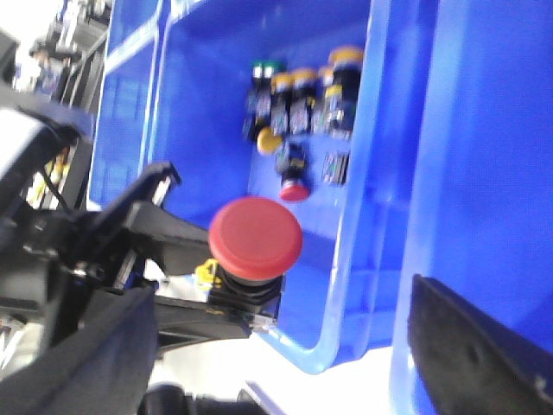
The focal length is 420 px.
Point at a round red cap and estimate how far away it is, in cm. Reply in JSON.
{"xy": [256, 239], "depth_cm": 16.4}
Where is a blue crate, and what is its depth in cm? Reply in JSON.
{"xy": [340, 296], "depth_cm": 24.1}
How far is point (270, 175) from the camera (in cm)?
60.4
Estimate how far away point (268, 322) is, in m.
0.20
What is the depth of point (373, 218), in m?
0.25
